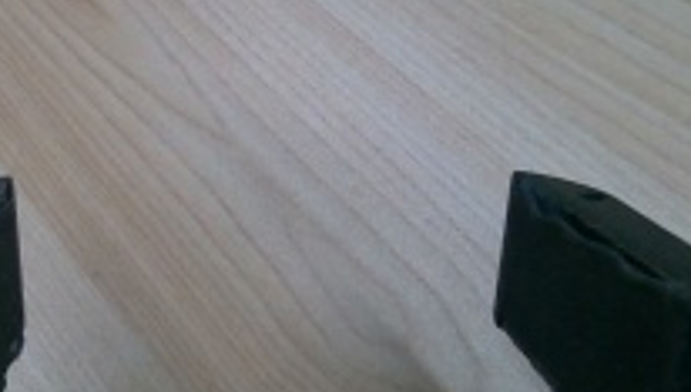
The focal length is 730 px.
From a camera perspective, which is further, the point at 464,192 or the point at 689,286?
the point at 464,192

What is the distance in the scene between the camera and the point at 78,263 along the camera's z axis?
0.129 meters

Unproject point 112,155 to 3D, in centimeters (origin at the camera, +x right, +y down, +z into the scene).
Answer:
(-4.7, -0.8, 14.1)

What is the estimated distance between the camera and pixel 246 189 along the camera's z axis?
0.139 metres

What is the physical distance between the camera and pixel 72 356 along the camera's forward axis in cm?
12.1

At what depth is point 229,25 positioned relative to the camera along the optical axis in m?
0.159

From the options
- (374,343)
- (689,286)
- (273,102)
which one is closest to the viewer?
(689,286)

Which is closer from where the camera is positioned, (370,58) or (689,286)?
(689,286)

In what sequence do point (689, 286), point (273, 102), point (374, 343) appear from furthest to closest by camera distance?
point (273, 102) → point (374, 343) → point (689, 286)

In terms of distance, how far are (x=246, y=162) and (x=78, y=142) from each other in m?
0.035

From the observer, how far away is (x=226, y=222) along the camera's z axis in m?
0.136

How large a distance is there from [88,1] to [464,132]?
8.9 cm

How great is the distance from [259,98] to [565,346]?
0.271 ft

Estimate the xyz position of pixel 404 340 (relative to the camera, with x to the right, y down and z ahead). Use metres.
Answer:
(0.009, 0.024, 0.127)

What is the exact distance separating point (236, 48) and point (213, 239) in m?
0.046

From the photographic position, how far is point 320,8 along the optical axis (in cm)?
16.3

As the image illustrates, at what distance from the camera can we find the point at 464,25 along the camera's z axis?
0.533 feet

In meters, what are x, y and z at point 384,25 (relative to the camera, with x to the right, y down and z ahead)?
(0.008, -0.037, 0.161)

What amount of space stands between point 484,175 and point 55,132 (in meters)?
0.085

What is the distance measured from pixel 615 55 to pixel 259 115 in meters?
0.073

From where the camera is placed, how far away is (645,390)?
7.7 centimetres

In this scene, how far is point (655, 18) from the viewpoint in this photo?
6.53 inches

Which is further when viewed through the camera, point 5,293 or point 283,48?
point 283,48
